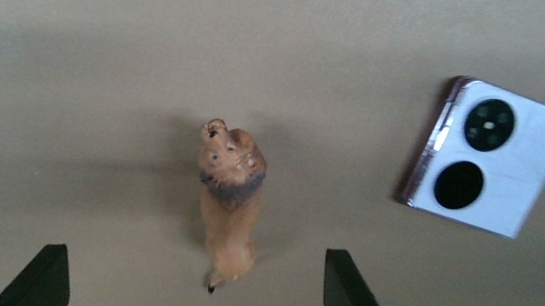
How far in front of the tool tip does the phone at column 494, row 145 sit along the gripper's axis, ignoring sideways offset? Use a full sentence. Projected onto the approach axis, the distance from the fingertips to the phone at column 494, row 145 comes to 10.0cm.
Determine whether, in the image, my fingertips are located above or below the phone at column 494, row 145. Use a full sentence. The fingertips appear below the phone at column 494, row 145 in the image.
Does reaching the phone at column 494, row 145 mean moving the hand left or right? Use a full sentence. Relative to my fingers, the phone at column 494, row 145 is on my right.
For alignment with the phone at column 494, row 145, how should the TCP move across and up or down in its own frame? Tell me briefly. Move 17.3cm right and 3.2cm up.
